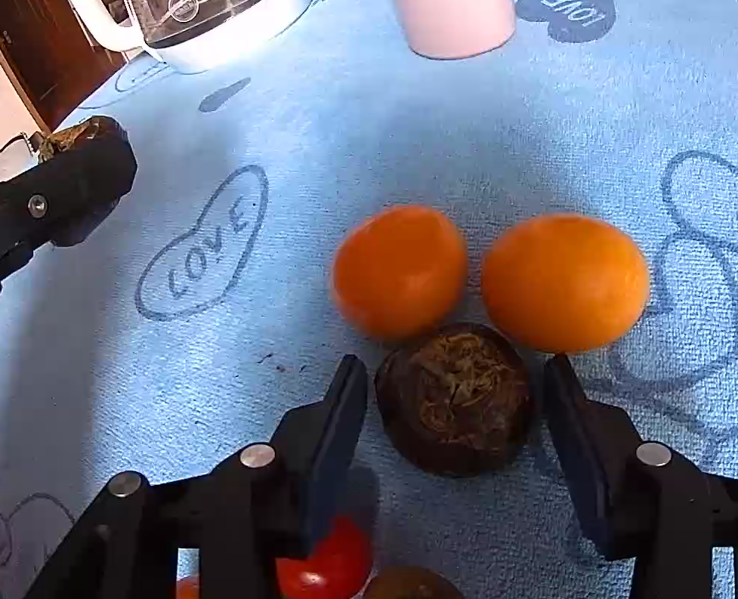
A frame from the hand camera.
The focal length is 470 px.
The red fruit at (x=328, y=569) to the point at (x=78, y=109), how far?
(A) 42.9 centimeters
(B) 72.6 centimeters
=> A
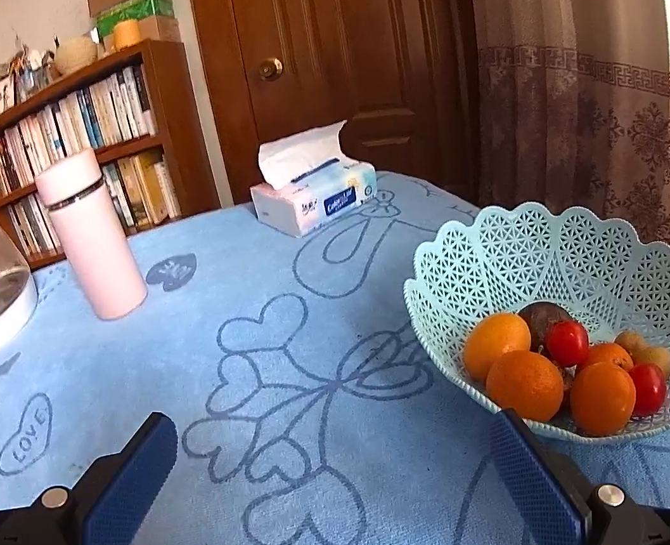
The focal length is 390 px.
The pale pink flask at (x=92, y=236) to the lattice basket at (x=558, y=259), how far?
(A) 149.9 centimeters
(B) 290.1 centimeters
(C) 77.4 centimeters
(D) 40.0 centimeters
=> D
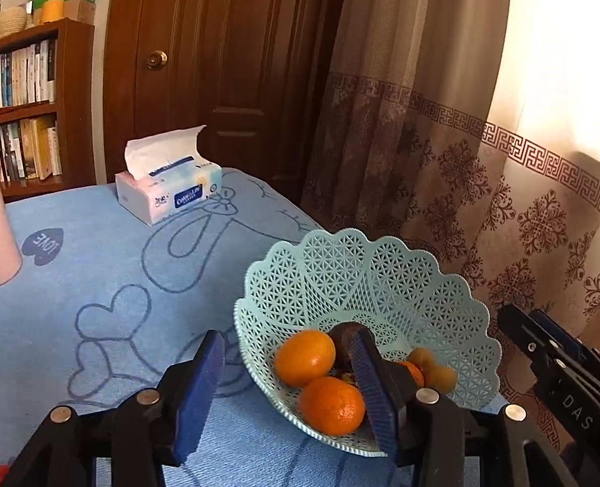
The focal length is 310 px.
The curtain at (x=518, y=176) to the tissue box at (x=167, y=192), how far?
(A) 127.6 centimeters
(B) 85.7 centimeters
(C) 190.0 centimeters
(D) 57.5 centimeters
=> D
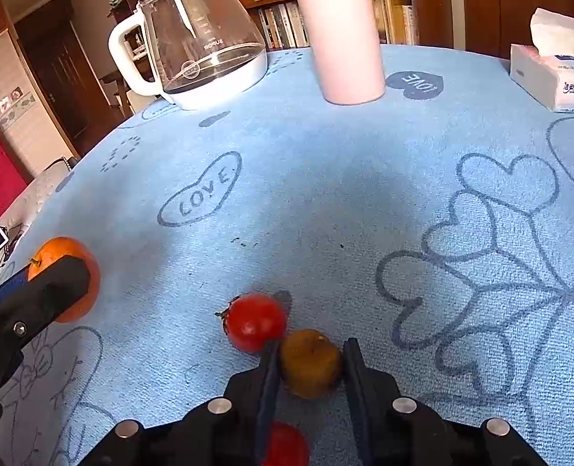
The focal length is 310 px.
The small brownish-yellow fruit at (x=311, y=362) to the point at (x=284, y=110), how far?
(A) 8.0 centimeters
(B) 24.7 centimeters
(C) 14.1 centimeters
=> B
